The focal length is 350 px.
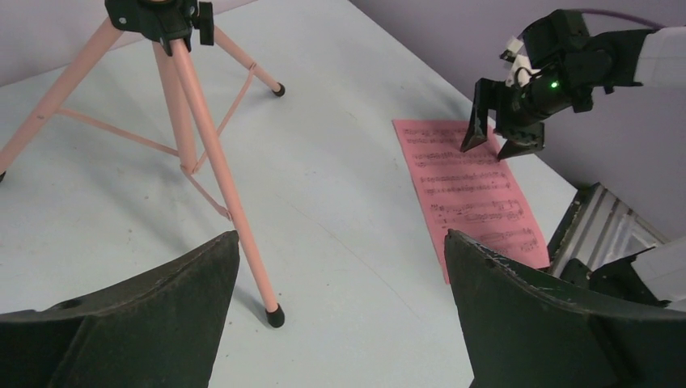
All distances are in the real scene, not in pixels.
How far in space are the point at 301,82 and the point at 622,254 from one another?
0.646 metres

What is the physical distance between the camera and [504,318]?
0.094 metres

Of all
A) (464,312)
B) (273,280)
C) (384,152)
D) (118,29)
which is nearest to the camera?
(464,312)

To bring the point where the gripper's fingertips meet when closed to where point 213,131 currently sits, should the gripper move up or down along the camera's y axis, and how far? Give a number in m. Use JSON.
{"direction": "up", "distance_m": 0.072}

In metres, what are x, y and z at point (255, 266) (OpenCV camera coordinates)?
(-0.092, 0.074, 0.356)

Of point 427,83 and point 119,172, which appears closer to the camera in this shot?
point 119,172

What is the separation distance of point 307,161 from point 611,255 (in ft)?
1.814

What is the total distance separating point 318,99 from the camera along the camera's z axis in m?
0.598

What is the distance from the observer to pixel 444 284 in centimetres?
49.4

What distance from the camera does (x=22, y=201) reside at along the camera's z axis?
1.307 ft

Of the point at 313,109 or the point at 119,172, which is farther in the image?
the point at 313,109

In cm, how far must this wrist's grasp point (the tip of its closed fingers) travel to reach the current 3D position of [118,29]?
23.9

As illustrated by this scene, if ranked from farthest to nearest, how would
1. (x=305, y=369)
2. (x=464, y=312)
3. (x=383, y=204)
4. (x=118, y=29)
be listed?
1. (x=383, y=204)
2. (x=305, y=369)
3. (x=118, y=29)
4. (x=464, y=312)

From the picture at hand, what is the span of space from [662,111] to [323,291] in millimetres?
616

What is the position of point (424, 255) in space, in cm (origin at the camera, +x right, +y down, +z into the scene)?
(11.5, 9.0, 50.7)

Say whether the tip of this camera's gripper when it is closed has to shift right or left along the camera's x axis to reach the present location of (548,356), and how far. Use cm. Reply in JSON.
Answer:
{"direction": "right", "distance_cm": 4.5}

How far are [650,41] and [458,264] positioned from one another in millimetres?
414

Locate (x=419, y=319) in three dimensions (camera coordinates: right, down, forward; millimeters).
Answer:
(98, 166, 459)

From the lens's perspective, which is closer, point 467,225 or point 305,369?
point 305,369

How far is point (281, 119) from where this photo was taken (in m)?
0.556

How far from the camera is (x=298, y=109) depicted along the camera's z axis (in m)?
0.575

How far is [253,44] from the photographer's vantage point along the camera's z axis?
62.2 centimetres

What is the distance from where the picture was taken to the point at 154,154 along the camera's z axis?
47.0cm

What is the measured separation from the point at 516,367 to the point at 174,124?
0.360 meters

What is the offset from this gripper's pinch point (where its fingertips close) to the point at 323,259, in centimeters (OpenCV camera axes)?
(-2.7, 6.7, 31.5)

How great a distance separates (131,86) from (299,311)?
1.343 feet

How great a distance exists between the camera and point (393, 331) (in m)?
0.442
